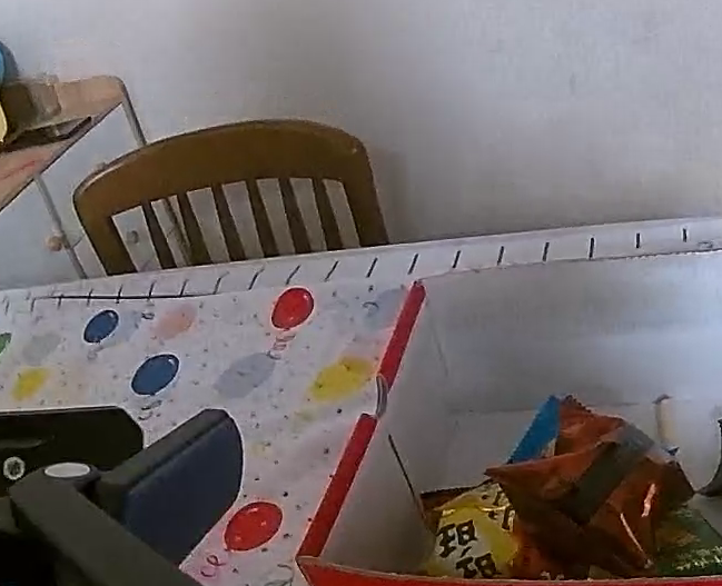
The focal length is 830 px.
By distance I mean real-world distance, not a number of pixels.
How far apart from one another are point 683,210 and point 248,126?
2.455 feet

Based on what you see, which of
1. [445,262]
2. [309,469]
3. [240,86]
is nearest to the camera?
[309,469]

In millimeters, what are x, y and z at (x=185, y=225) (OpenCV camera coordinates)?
(-249, -92, 1154)

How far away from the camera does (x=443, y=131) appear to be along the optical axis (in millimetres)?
1356

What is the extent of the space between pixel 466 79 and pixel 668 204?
1.313 ft

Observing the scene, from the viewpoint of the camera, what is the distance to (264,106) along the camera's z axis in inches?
55.50

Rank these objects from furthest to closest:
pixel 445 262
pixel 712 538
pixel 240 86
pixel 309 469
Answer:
pixel 240 86, pixel 445 262, pixel 309 469, pixel 712 538

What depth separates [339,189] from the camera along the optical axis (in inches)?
41.42

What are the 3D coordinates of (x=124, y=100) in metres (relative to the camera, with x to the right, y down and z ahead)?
(-0.435, -0.335, 1.436)

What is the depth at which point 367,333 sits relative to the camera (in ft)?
2.11

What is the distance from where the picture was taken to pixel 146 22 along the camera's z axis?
4.500 ft

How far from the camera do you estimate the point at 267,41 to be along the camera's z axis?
133.7 centimetres

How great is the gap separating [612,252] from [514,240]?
0.09 metres

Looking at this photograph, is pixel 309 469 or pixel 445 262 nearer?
pixel 309 469

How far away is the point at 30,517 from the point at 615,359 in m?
0.43

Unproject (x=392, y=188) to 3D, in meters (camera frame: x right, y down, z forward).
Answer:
(0.053, -0.181, 1.441)

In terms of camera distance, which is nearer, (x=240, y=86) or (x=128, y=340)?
(x=128, y=340)

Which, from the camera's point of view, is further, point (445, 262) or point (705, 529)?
point (445, 262)

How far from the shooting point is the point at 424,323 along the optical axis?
0.48 meters

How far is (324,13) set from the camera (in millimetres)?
1285

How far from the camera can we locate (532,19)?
1.21 metres

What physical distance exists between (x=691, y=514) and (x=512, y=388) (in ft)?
0.55

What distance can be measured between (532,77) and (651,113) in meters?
0.20
